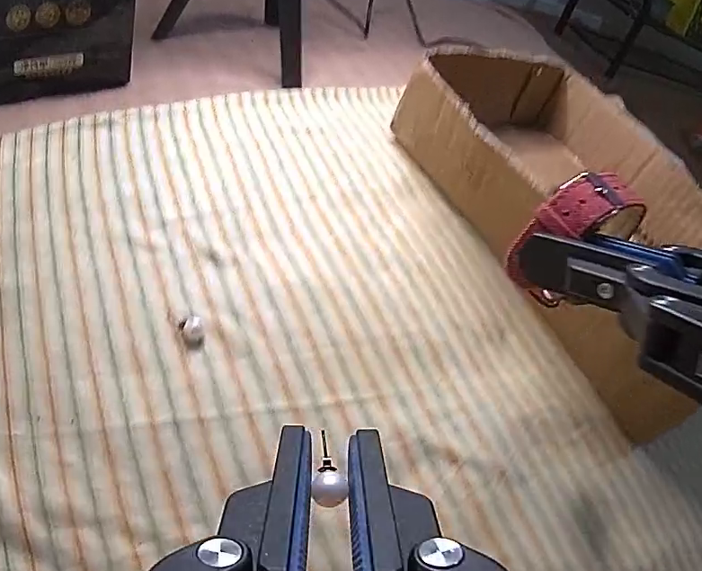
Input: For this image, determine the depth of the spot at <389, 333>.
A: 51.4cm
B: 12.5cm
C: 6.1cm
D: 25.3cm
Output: D
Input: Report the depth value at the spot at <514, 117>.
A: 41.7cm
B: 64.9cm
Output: A
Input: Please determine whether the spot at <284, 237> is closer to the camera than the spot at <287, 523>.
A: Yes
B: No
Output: B
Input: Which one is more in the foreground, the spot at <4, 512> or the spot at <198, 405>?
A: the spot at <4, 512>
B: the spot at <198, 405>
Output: A
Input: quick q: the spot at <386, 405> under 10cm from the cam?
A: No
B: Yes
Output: A
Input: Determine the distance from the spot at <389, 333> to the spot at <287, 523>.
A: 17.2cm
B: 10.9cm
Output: A
